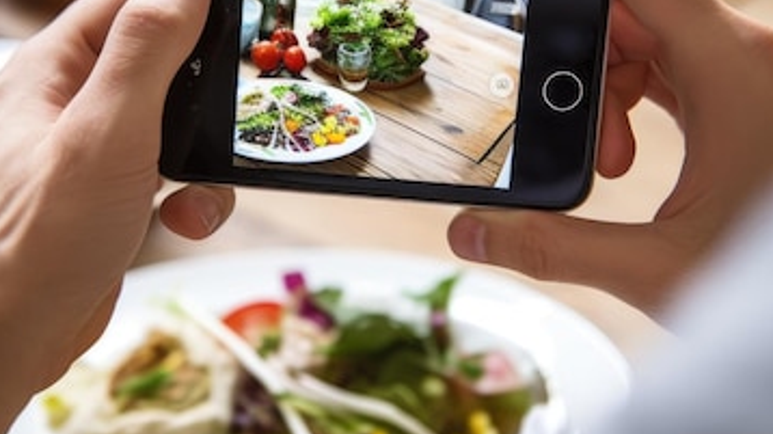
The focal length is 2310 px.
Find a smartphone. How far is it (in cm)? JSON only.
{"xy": [391, 72], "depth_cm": 69.0}
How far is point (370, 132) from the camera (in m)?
0.694
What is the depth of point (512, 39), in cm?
69.1
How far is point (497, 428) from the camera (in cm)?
75.1
